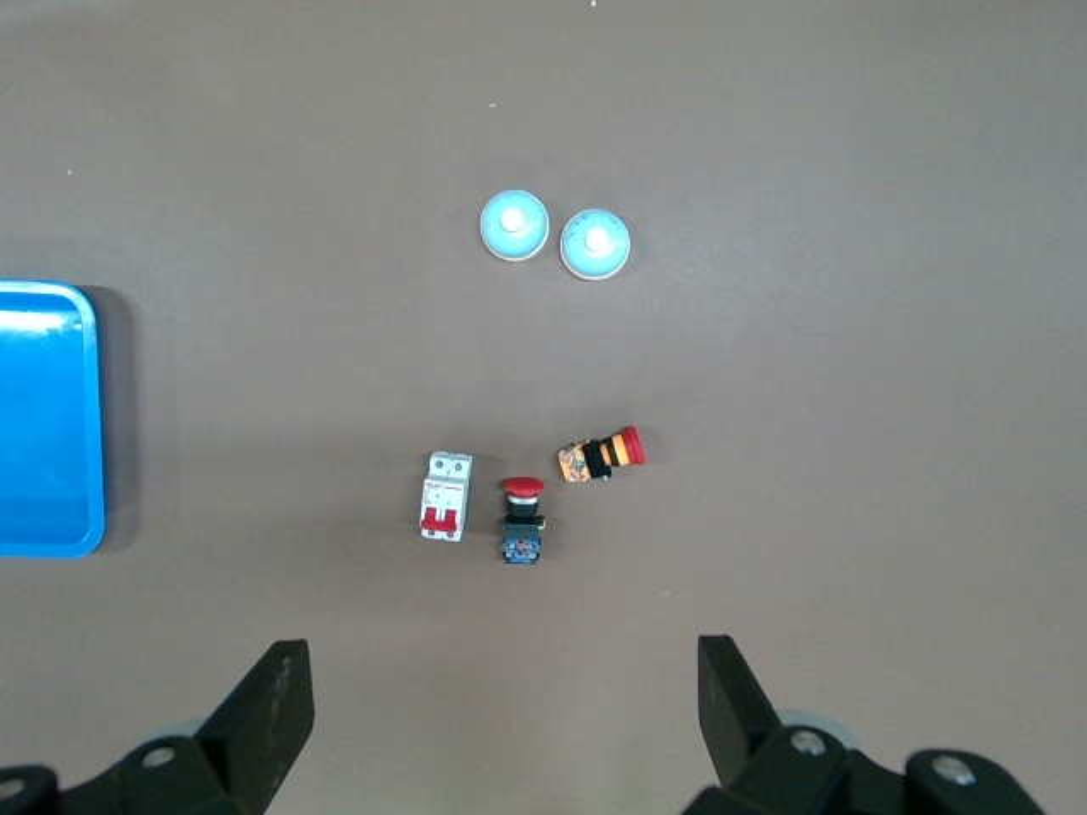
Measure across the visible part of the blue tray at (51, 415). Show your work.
Actual span: about 26.0 cm
Opposite edges: (52, 282), (52, 556)
Span in pixels = 556 - 282 = 274 px
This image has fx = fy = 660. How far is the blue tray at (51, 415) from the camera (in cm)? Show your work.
Depth = focal length * actual span / span in pixels = 660 * 26.0 / 274 = 62.6 cm
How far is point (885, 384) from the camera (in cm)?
62.4
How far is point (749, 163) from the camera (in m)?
0.604
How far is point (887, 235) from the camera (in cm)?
60.8
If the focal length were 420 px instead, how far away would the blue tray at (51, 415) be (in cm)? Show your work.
Depth = focal length * actual span / span in pixels = 420 * 26.0 / 274 = 39.9 cm
